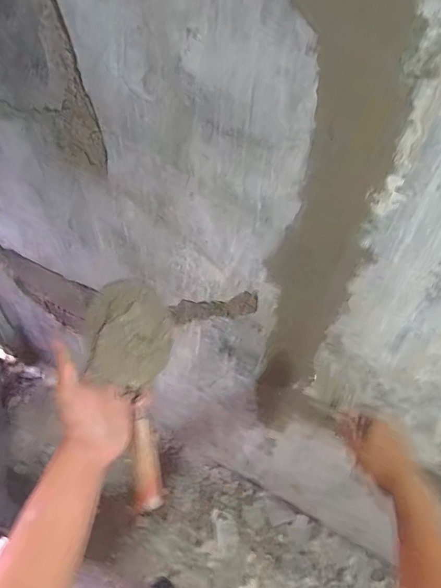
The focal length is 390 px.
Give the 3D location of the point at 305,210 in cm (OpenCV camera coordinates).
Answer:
(12.1, -11.9, 55.2)

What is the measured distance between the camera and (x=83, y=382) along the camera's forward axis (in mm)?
429

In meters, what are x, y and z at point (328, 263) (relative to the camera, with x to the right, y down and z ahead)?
(0.164, -0.046, 0.588)

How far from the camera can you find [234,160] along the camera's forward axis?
564 millimetres

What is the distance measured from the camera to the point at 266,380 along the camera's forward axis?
89.7 cm

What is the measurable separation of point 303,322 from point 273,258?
148 mm

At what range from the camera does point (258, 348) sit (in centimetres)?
82.6

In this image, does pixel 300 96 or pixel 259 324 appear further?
pixel 259 324

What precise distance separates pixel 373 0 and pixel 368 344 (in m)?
0.481

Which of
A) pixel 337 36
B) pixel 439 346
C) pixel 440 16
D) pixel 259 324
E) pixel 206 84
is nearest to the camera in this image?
pixel 440 16

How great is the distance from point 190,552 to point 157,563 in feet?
0.365

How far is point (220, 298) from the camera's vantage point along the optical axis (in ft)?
2.598

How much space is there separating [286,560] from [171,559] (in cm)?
38.2

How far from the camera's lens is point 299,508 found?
1.345 metres

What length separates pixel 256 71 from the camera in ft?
1.520

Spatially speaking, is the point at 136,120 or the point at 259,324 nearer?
the point at 136,120

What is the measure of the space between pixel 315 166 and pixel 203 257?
0.964ft

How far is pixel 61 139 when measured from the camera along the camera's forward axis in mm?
715

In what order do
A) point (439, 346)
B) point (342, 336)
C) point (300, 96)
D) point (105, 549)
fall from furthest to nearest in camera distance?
point (105, 549)
point (342, 336)
point (439, 346)
point (300, 96)

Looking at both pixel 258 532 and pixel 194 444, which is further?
pixel 194 444

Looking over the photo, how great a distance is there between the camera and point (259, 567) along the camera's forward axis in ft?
4.126

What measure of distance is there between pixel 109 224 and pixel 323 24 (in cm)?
54.9

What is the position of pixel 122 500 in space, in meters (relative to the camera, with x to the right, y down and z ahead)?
(-0.334, 0.705, 1.318)
